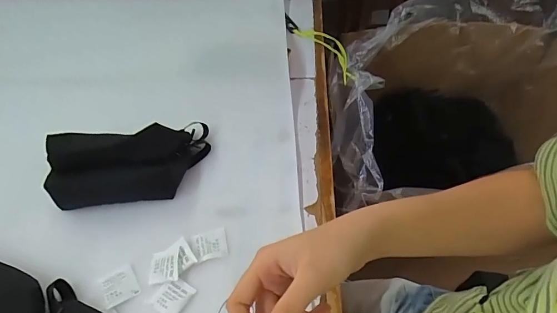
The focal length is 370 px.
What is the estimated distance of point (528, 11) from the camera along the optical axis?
993mm

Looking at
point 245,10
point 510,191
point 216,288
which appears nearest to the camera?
point 510,191

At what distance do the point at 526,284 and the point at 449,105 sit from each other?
38.54 inches

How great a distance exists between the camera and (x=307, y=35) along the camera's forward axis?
73.2cm

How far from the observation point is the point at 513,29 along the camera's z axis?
1.010 metres

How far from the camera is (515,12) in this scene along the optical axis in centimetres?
99.8

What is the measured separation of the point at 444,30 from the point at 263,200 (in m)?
0.835

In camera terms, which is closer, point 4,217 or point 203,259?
point 203,259

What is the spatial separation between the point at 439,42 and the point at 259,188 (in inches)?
32.09

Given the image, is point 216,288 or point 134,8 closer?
point 216,288

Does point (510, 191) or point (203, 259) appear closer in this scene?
point (510, 191)

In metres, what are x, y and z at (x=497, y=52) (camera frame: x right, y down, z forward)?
(0.629, -0.297, 1.066)

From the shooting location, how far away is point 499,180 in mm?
354

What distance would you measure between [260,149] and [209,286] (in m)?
0.216

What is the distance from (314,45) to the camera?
2.368 feet

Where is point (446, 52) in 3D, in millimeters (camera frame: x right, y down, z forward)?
(485, -302, 1075)

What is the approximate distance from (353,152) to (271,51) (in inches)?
10.20

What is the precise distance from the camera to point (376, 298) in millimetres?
502

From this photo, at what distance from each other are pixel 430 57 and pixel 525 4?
26.9cm

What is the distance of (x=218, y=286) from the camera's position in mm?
437

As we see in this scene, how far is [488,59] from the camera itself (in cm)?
108.1

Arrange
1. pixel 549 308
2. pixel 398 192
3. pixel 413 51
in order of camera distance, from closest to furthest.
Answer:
pixel 549 308
pixel 398 192
pixel 413 51

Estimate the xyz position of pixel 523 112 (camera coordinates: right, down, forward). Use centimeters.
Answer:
(74.4, -13.3, 113.0)
